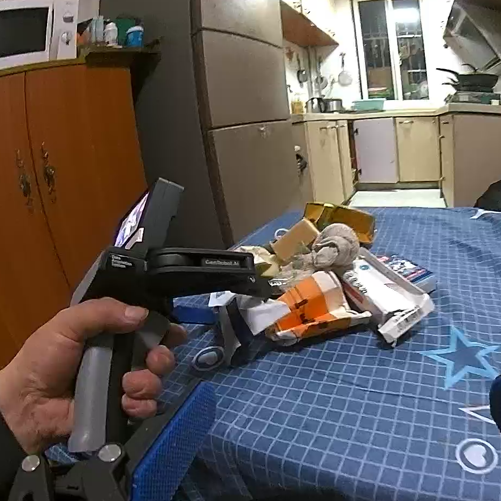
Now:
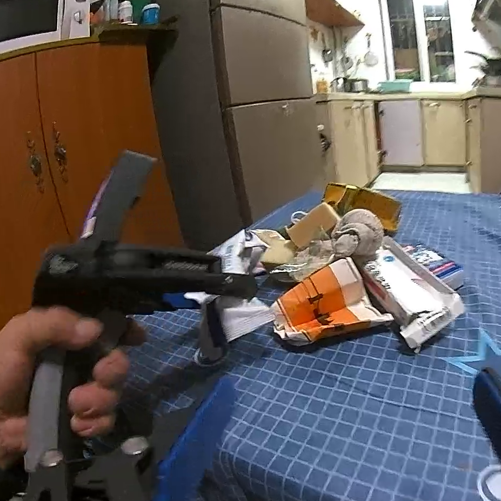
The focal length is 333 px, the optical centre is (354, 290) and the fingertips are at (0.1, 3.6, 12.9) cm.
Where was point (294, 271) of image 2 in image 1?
[282, 284]
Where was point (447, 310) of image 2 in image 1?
[418, 308]
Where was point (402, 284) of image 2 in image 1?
[377, 288]
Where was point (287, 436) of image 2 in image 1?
[283, 424]
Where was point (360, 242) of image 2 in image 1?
[339, 253]
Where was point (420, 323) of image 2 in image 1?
[395, 320]
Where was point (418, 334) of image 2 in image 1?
[393, 330]
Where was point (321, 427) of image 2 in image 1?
[313, 415]
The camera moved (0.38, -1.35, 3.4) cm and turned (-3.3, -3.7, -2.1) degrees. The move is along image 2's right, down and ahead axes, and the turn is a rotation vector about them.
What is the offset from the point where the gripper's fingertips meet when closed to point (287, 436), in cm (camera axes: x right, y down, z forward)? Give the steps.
Same point in image 1: (283, 424)
Lens distortion: significant, but it mostly cancels in the depth
Without the rotation = (283, 424) rotated by (3.3, 3.7, 2.1) degrees = (302, 399)
Disparity in y = 399 − 436 = -37 px
Pixels from centre = 399 − 290 = 109 px
Depth = (focal length × move down − pixels from centre × move ahead) ÷ disparity = (333 × (-1.35) − 109 × 3.4) ÷ (-37) = (-449.55 − 370.6) ÷ (-37) = -820.15 ÷ (-37) = 22.2 cm
Right of the camera ≈ -4.9 cm
Down from the camera ≈ 10.6 cm
From the fingertips = (right, down, depth) − fingertips = (-4.9, 10.6, 22.2) − (0.1, 3.6, 12.9) = (-5.0, 7.0, 9.3) cm
Between the fingers? no
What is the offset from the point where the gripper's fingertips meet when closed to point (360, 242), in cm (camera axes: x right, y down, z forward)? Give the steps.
Same point in image 1: (339, 253)
Lens distortion: small
Without the rotation = (339, 253) rotated by (3.3, 3.7, 2.1) degrees = (362, 233)
Disparity in y = 233 − 242 = -9 px, too small to triangulate
Depth ≈ 32.3 cm
Right of the camera = (x − centre x) × depth ÷ focal length = (360 − 354) × 32.3 ÷ 333 = 0.6 cm
Down from the camera = (y − centre y) × depth ÷ focal length = (242 − 290) × 32.3 ÷ 333 = -4.7 cm
From the fingertips = (right, down, depth) − fingertips = (0.6, -4.7, 32.3) − (0.1, 3.6, 12.9) = (0.5, -8.3, 19.4) cm
Between the fingers? no
